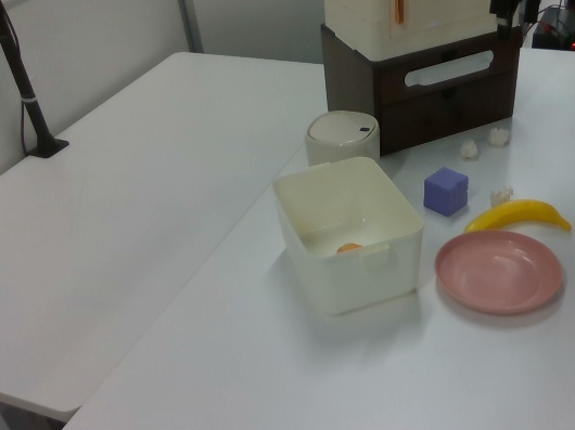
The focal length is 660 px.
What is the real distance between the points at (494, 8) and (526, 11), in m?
0.120
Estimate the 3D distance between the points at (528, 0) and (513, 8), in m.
0.093
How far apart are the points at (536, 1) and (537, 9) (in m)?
0.012
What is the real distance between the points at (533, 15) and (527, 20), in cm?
1.2
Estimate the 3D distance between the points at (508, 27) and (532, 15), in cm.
9.4
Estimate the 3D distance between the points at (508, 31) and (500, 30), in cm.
1.2
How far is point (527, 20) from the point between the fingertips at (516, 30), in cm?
4.4
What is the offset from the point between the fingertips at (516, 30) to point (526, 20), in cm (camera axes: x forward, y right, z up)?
2.8, 2.3, 2.6
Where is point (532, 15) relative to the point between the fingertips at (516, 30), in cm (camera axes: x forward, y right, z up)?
1.8, 2.9, 3.0
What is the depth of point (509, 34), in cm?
101.9
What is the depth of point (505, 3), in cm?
97.3
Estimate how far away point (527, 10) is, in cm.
108.0
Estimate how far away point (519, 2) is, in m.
0.996
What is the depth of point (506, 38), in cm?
102.5
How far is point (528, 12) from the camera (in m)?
1.080
